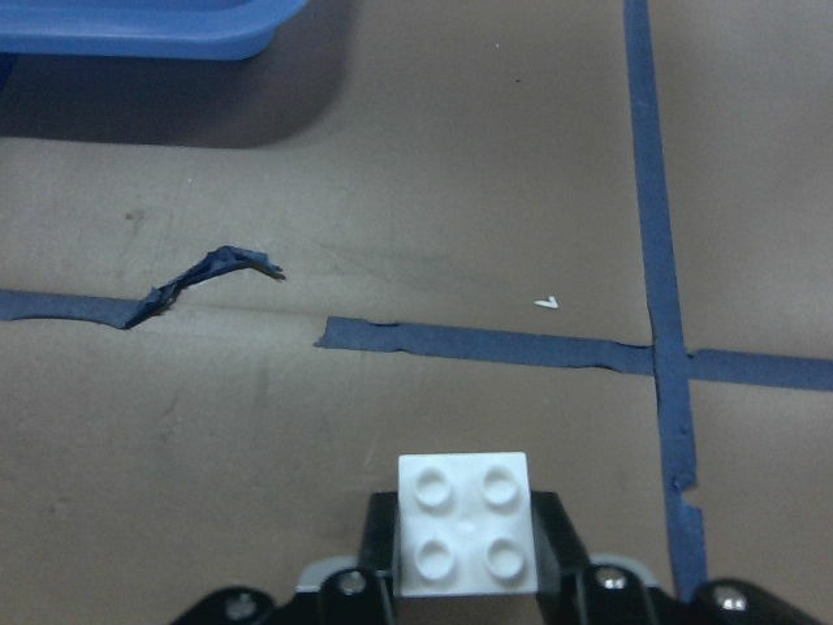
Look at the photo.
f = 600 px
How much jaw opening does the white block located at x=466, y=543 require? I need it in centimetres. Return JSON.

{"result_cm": 3.2}

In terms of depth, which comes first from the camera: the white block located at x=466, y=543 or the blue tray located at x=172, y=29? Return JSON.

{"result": "white block"}

